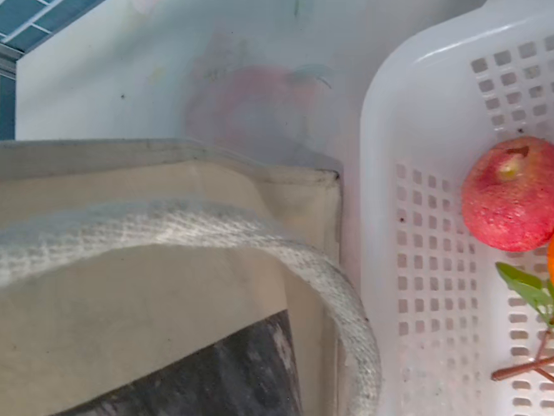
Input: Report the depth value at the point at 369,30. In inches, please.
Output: About 13.5 in from the camera.
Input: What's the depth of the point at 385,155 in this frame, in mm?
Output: 202 mm from the camera.
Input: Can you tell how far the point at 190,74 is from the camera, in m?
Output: 0.484 m, roughly.
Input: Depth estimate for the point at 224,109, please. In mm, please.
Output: Somewhere near 443 mm.
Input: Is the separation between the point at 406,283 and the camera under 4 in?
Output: nope
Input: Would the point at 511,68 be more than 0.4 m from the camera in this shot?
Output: nope
